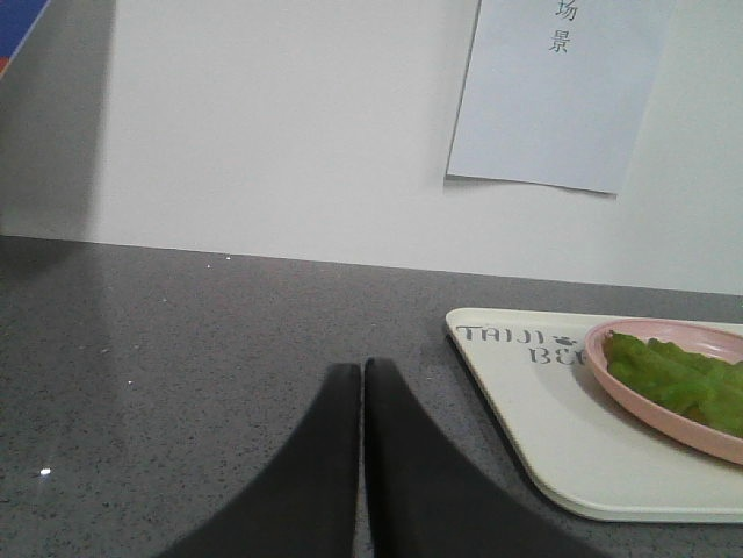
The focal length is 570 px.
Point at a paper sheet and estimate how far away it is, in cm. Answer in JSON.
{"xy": [558, 87], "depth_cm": 64.2}
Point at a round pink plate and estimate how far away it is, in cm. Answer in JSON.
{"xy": [684, 420], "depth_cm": 35.0}
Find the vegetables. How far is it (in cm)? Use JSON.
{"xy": [679, 378], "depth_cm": 41.0}
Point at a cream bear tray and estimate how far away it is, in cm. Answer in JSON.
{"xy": [546, 407], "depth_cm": 40.2}
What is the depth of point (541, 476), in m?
0.316
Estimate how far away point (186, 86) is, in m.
0.630
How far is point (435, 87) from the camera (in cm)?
64.2
